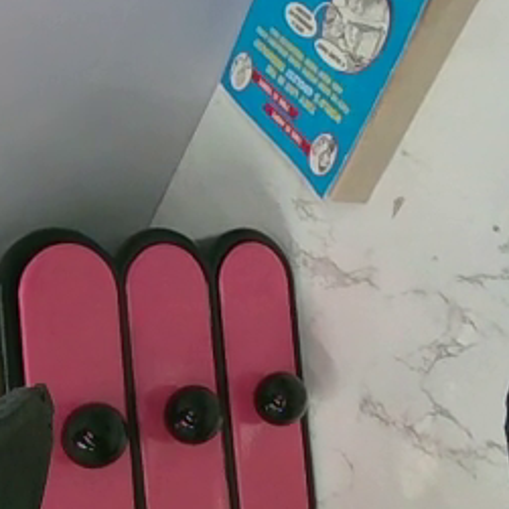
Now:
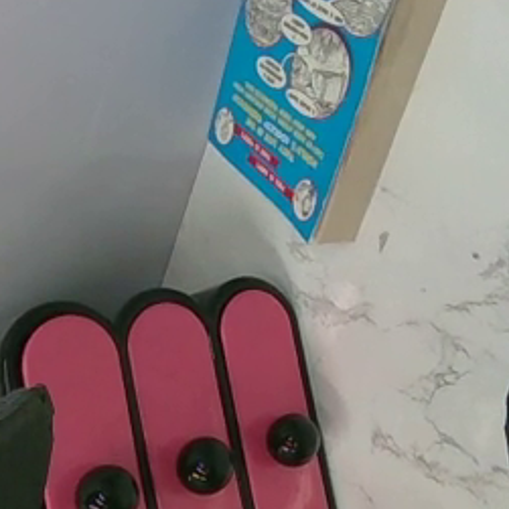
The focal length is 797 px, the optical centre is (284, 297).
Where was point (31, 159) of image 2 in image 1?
[36, 79]
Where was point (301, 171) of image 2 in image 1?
[321, 124]
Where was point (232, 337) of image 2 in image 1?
[229, 288]
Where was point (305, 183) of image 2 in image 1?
[325, 137]
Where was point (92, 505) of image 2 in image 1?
[80, 443]
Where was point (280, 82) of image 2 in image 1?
[310, 31]
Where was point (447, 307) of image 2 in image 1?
[458, 278]
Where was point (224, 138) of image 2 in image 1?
[239, 84]
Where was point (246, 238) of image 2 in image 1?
[247, 189]
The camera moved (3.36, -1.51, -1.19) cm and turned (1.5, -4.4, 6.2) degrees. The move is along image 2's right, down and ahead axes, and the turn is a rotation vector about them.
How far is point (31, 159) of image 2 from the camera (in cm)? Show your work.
Match in image 1: (36, 79)
Lens distortion: small
Corrected for the turn = (36, 79) rotated by (-1.5, 4.4, -6.2) degrees = (83, 130)
Disparity in x = 83 - 31 = 52 px
Pixels from centre = 83 - 284 = -201 px
Depth = (focal length · move right - pixels from centre · move ahead) / disparity = (797 · 3.36 - (-201) · (-1.19)) / 52 = (2677.92 - 239.19) / 52 = 2438.73 / 52 = 46.9 cm
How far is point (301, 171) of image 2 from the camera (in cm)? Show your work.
Match in image 1: (321, 124)
Lens distortion: small
Corrected for the turn = (321, 124) rotated by (-1.5, 4.4, -6.2) degrees = (364, 139)
Disparity in x = 364 - 301 = 63 px
Pixels from centre = 364 - 284 = 80 px
Depth = (focal length · move right - pixels from centre · move ahead) / disparity = (797 · 3.36 - 80 · (-1.19)) / 63 = (2677.92 - (-95.2)) / 63 = 2773.12 / 63 = 44.0 cm
